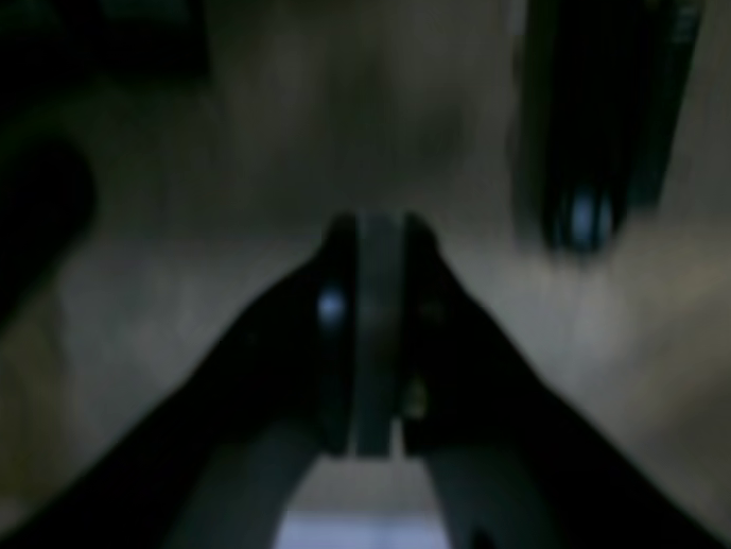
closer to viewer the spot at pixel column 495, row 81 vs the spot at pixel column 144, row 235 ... spot at pixel column 495, row 81
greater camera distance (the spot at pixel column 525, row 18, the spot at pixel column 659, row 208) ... spot at pixel column 659, row 208
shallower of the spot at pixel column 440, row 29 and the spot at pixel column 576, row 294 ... spot at pixel column 440, row 29
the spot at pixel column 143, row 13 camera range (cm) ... 57
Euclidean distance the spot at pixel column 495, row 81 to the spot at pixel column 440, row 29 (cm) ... 8
